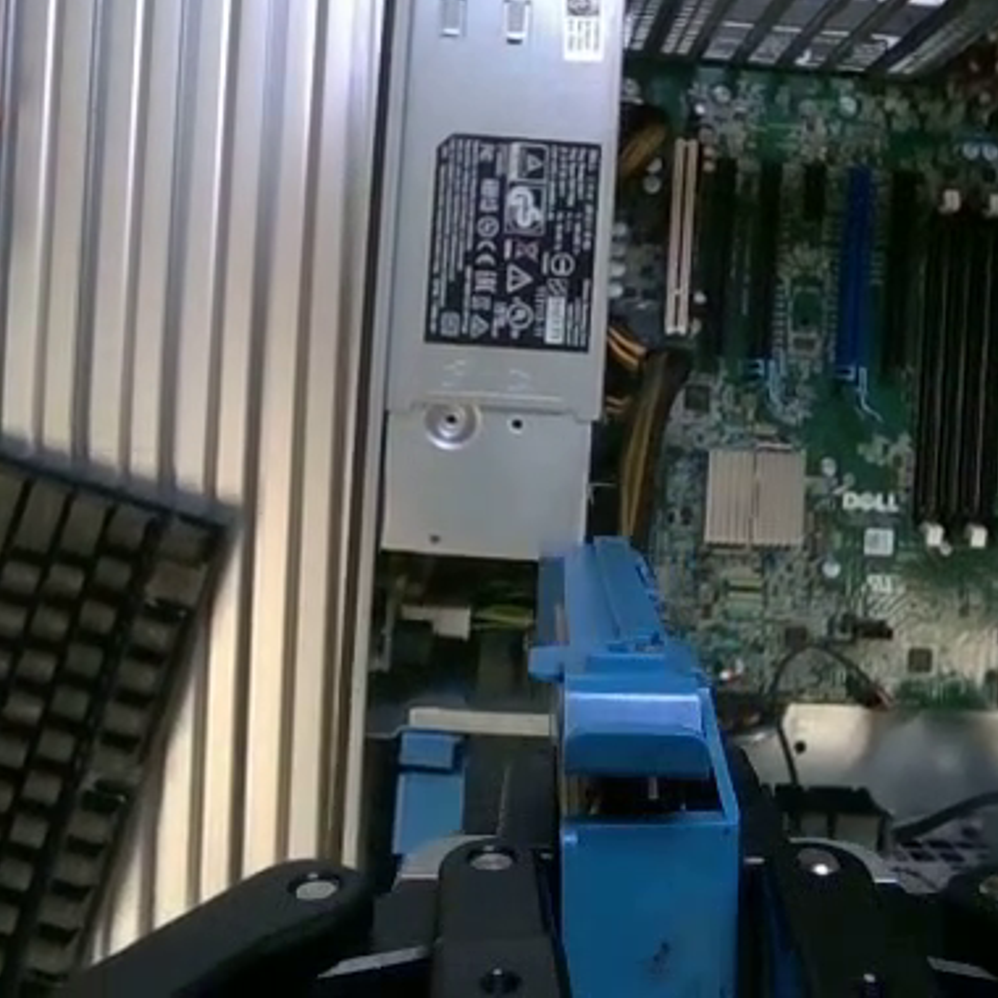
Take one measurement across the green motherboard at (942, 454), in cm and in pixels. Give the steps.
True size ~ 28.8 cm
Endpoints: (933, 705), (956, 83)
Size in pixels = sqrt((956 - 933)**2 + (705 - 83)**2) = 622 px
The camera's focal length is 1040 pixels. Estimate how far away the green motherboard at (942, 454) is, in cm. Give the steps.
Distance from the camera = focal length * true size / size in pixels = 1040 * 28.8 / 622 = 48.2 cm
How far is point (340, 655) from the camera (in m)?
0.484
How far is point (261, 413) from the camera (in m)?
0.479
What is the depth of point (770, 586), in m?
0.471
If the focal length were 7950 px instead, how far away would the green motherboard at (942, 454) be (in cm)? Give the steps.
Distance from the camera = focal length * true size / size in pixels = 7950 * 28.8 / 622 = 368.1 cm
